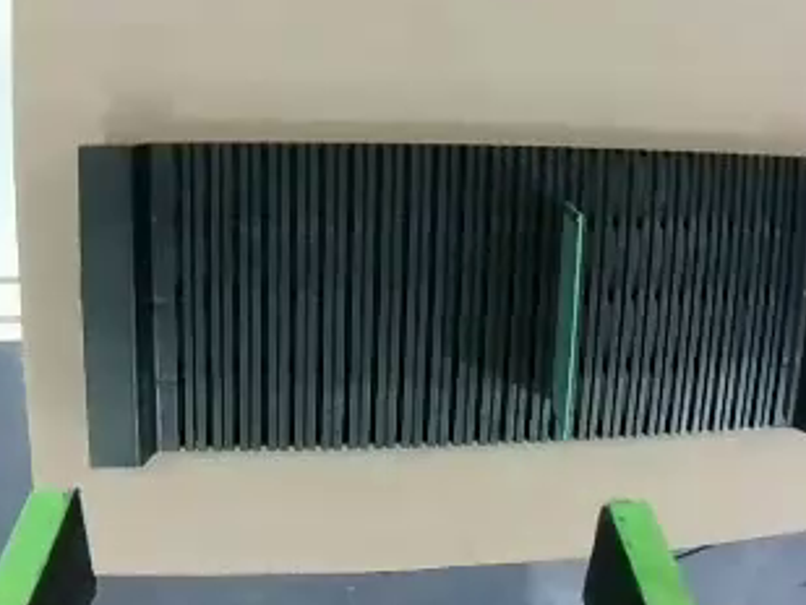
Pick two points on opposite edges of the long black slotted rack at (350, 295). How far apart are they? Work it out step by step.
True size ≈ 17.7 cm
Edges: (474, 147), (487, 444)
Apparent size = √((487 - 474)² + (444 - 147)²) = 297 px
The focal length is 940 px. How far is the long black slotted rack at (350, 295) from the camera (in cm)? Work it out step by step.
Depth = focal length · true size / apparent size = 940 · 17.7 / 297 = 56.0 cm
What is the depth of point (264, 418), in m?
0.53
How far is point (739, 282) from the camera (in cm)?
54.5
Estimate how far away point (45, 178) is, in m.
0.52
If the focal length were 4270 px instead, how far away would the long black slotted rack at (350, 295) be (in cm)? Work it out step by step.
Depth = focal length · true size / apparent size = 4270 · 17.7 / 297 = 254.5 cm
